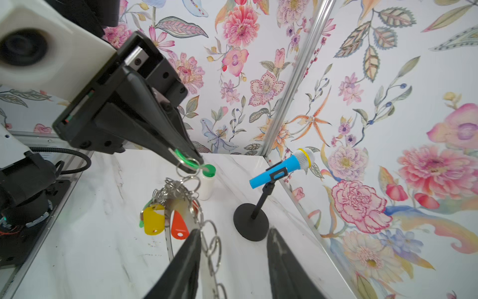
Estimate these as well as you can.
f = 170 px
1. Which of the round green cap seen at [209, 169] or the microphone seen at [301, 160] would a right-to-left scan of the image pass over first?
The microphone.
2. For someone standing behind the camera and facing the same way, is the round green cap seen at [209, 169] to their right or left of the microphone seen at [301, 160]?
Left.
